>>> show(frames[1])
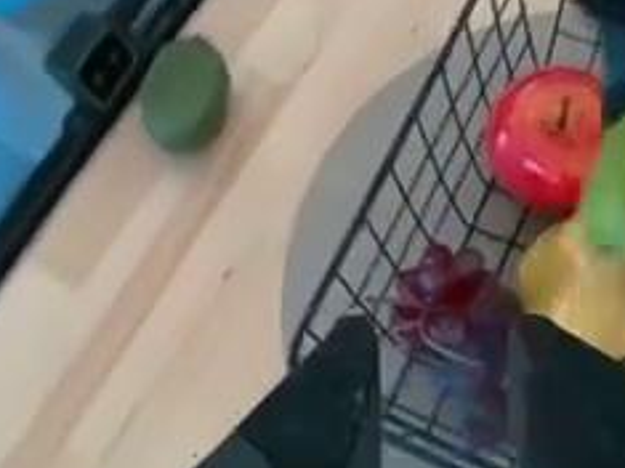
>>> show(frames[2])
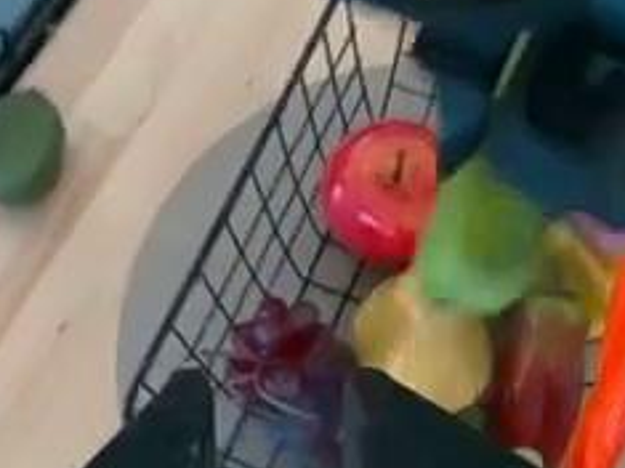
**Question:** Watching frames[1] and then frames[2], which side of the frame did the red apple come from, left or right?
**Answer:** right

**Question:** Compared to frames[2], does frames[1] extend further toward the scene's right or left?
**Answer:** left

